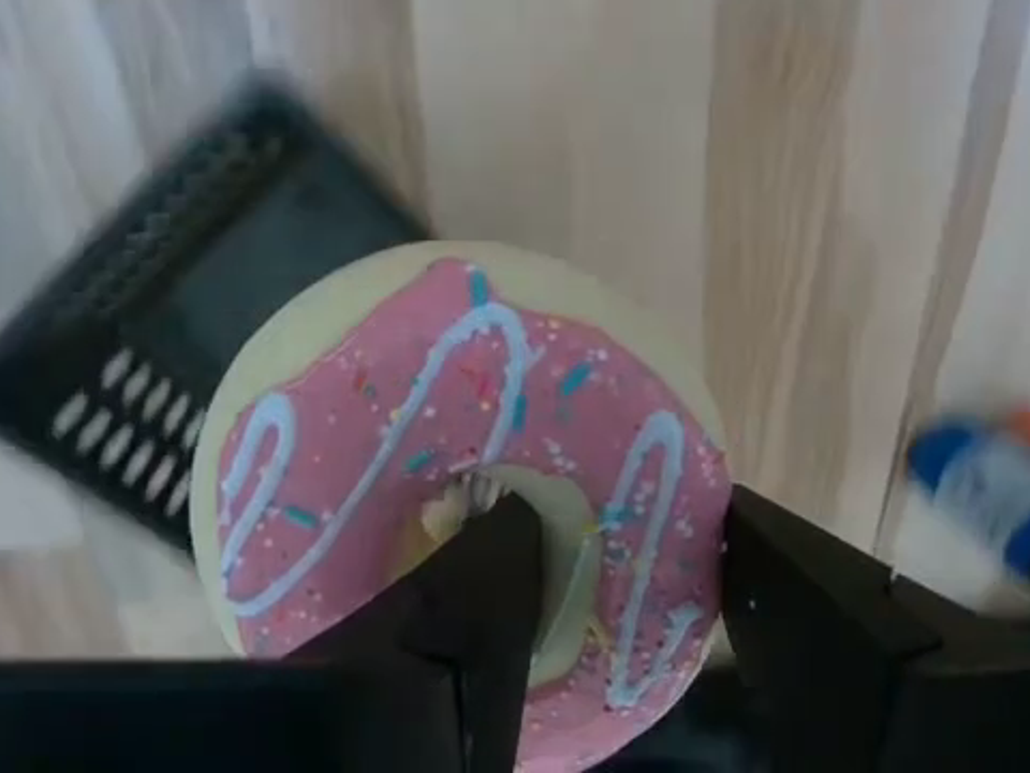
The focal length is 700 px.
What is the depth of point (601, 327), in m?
0.094
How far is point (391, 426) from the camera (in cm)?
9.0
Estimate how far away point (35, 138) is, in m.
0.184
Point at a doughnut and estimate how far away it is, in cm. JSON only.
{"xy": [458, 363], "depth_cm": 9.0}
